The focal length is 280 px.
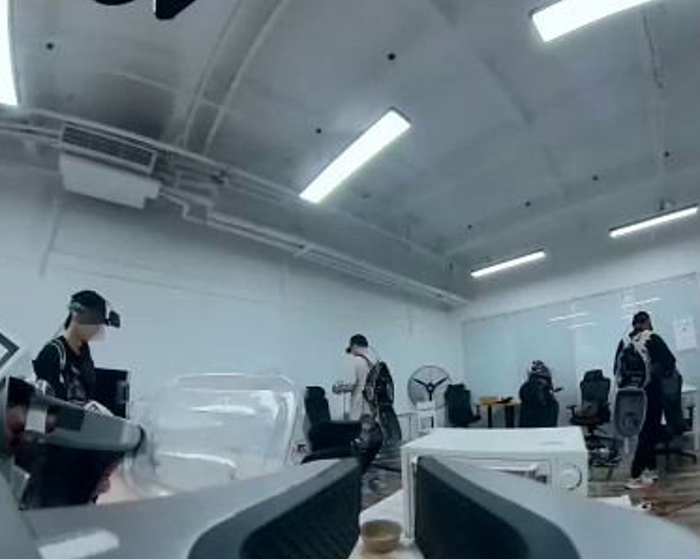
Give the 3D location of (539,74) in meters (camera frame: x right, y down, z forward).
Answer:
(1.666, -1.994, 2.049)

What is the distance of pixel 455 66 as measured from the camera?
216.4cm

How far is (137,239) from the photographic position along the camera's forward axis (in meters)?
2.811

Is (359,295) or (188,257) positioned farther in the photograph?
(359,295)

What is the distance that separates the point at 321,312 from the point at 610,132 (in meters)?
4.340

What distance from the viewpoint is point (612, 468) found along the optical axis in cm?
194.5

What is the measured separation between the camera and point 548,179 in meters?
3.330

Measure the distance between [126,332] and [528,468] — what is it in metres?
3.340

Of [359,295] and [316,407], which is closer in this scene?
[316,407]

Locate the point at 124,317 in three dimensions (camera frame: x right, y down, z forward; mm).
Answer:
(-2296, 316, 2526)

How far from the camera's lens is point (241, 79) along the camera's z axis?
7.525ft

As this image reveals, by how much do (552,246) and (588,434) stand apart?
3203 mm

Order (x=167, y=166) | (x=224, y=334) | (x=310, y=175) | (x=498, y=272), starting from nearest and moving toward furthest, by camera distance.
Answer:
(x=167, y=166) < (x=224, y=334) < (x=310, y=175) < (x=498, y=272)

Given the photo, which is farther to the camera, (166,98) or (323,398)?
(323,398)

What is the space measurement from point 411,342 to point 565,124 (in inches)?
152.93

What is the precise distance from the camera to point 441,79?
2.306m

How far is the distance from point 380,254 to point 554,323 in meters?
3.157

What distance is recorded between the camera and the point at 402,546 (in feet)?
1.652

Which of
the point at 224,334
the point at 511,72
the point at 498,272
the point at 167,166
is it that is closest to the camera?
the point at 511,72

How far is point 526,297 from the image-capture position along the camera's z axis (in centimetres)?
445.8

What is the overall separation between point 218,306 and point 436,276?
151.12 inches

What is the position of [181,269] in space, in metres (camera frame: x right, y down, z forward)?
(-1.883, -0.152, 3.011)

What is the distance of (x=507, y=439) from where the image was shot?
0.544m
